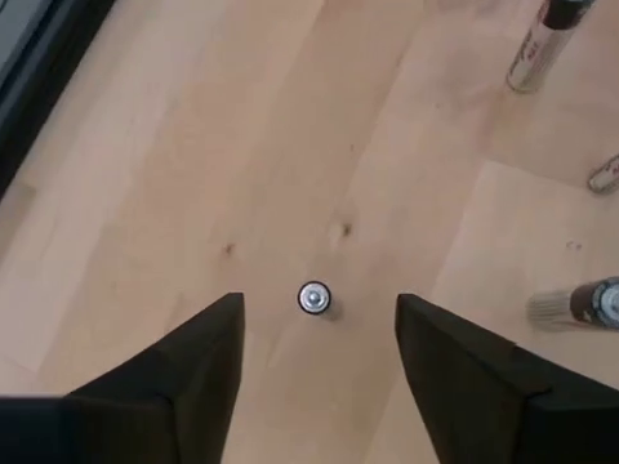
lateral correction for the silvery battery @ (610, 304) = right
